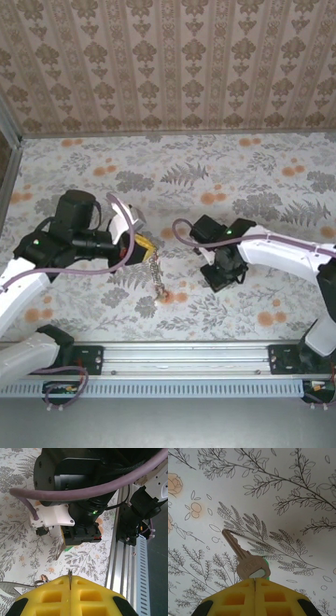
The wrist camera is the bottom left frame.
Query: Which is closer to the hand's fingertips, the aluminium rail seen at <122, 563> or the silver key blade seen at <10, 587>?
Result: Nearer: the silver key blade
